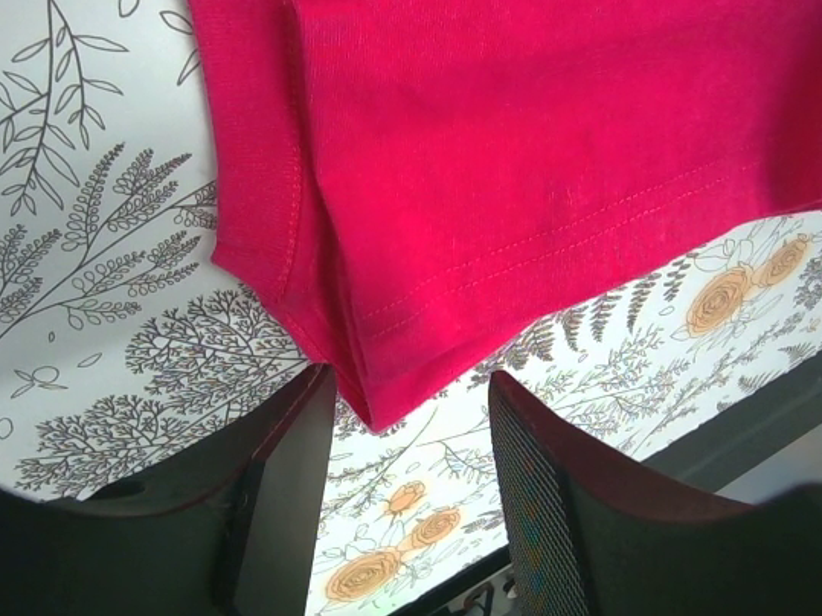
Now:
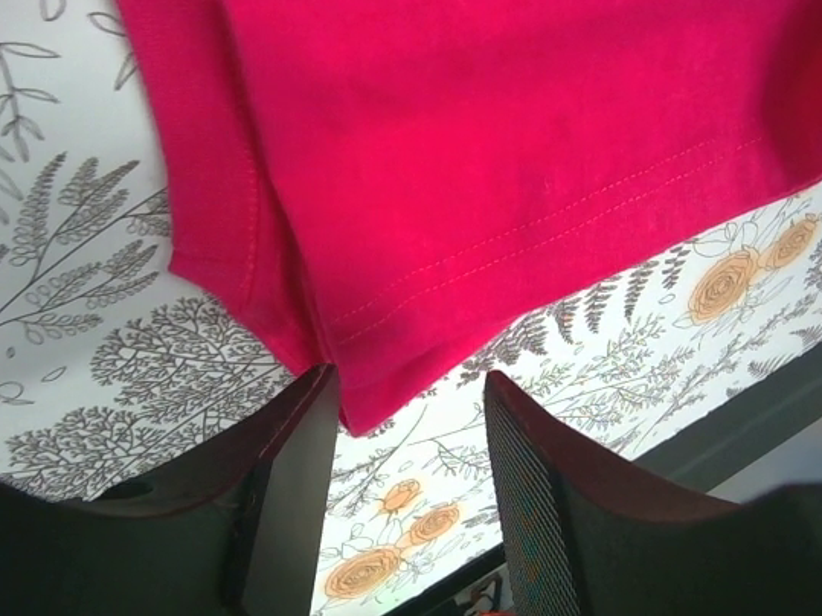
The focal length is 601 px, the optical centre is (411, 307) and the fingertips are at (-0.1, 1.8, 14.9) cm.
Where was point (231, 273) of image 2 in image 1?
[269, 266]
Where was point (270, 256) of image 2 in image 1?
[308, 252]
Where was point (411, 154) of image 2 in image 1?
[447, 160]
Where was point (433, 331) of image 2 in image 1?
[456, 331]
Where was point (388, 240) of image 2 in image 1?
[420, 240]
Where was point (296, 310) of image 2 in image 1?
[327, 305]
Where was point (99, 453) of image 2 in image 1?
[124, 442]
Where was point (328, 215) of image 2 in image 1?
[367, 214]
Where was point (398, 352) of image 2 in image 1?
[422, 351]
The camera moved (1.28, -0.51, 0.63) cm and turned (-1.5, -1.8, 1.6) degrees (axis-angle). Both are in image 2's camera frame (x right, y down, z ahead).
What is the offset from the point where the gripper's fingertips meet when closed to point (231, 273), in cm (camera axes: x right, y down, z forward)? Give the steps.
Same point in image 1: (269, 266)
Lens distortion: small
With the camera's turn undone = (269, 266) rotated by (1.5, 1.8, -1.6) degrees = (287, 254)
Shift in x = 287 - 231 = 56 px
Pixels from centre = 287 - 411 = -124 px
Depth = (focal length * move right - pixels from centre * move ahead) / shift = (601 * 1.28 - (-124) * 0.63) / 56 = (769.28 - (-78.12)) / 56 = 847.4 / 56 = 15.1 cm
Right of the camera = (x - centre x) * depth / focal length = (231 - 411) * 15.1 / 601 = -4.5 cm
Down from the camera = (y - centre y) * depth / focal length = (273 - 307) * 15.1 / 601 = -0.9 cm
Offset = (right, down, depth) - fingertips = (-4.5, -0.9, 15.1) - (-0.1, 1.8, 14.9) = (-4.4, -2.7, 0.2) cm
Is that point where the fingertips would close? no
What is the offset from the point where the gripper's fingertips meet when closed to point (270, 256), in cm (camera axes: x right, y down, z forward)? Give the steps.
Same point in image 1: (308, 252)
Lens distortion: small
With the camera's turn undone = (308, 252) rotated by (1.5, 1.8, -1.6) degrees = (325, 239)
Shift in x = 325 - 270 = 55 px
Pixels from centre = 325 - 411 = -86 px
Depth = (focal length * move right - pixels from centre * move ahead) / shift = (601 * 1.28 - (-86) * 0.63) / 55 = (769.28 - (-54.18)) / 55 = 823.46 / 55 = 15.0 cm
Right of the camera = (x - centre x) * depth / focal length = (270 - 411) * 15.0 / 601 = -3.5 cm
Down from the camera = (y - centre y) * depth / focal length = (256 - 307) * 15.0 / 601 = -1.3 cm
Offset = (right, down, depth) - fingertips = (-3.5, -1.3, 15.0) - (-0.1, 1.8, 14.9) = (-3.4, -3.1, 0.1) cm
Is that point where the fingertips would close? no
